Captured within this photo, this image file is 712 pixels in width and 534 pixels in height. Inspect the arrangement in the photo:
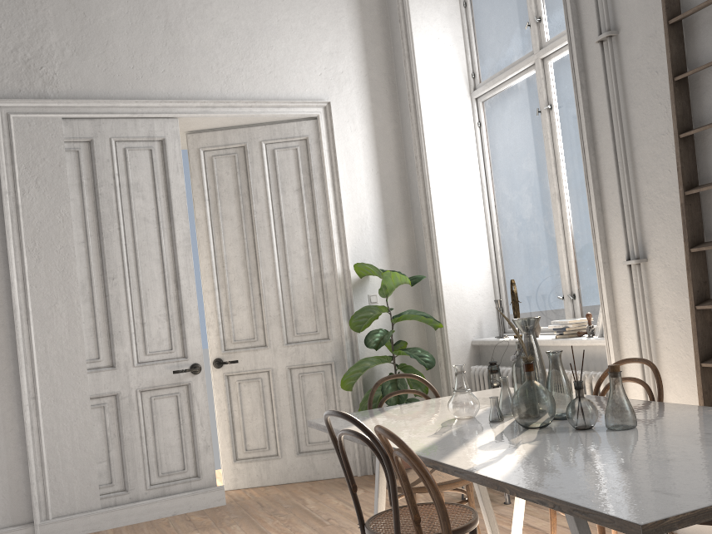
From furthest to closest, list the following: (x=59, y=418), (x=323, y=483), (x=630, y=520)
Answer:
(x=323, y=483)
(x=59, y=418)
(x=630, y=520)

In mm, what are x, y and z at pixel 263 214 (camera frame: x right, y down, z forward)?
(-725, -413, 5799)

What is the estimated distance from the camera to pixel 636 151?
3667 mm

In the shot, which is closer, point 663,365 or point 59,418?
point 663,365

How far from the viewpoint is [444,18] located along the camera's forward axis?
5.90 meters

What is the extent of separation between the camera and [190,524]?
4.83 meters

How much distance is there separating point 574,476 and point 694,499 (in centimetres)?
36

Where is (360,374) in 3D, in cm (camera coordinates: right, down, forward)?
(3, 80, 549)

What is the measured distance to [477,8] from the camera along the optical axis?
5.81 meters

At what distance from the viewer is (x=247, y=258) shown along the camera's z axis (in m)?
5.79

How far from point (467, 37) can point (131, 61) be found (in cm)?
259

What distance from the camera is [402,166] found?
605 cm

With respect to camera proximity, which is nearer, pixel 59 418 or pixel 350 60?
pixel 59 418

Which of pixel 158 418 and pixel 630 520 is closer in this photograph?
pixel 630 520

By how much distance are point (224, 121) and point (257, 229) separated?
86 cm

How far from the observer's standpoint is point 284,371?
5725 millimetres

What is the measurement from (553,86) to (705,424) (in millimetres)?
3212

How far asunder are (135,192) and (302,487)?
2.49m

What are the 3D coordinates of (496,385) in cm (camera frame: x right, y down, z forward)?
(90, 76, 467)

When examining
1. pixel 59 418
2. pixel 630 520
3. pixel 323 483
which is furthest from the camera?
pixel 323 483

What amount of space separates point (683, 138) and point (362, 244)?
295cm

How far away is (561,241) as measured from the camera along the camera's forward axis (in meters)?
5.00

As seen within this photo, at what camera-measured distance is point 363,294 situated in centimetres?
582
